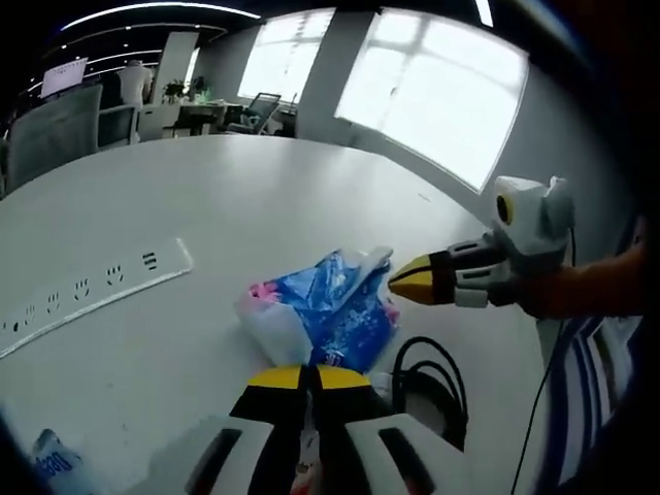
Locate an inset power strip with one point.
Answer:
(98, 284)

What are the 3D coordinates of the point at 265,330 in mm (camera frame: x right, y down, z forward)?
(-33, 42, 126)

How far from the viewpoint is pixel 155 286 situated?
0.17 m

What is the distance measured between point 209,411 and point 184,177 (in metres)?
0.37

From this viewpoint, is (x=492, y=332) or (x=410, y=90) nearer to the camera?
(x=492, y=332)

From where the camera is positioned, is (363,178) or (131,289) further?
(363,178)

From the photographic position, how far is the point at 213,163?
39.7cm

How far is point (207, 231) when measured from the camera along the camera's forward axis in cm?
23.9

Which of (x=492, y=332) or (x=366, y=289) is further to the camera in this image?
(x=492, y=332)

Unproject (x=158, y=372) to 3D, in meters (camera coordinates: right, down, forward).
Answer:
(-0.119, 0.082, 0.113)

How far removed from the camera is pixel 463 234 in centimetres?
54.6

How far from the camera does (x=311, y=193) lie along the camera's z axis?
391mm

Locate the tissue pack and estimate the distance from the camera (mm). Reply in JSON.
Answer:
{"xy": [330, 309], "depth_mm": 138}

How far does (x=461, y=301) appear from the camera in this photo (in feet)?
0.54

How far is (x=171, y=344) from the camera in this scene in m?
0.13

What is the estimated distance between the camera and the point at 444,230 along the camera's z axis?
496 millimetres

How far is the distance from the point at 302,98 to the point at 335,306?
10.009ft

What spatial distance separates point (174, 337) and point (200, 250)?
0.11 meters

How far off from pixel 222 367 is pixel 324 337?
82 mm
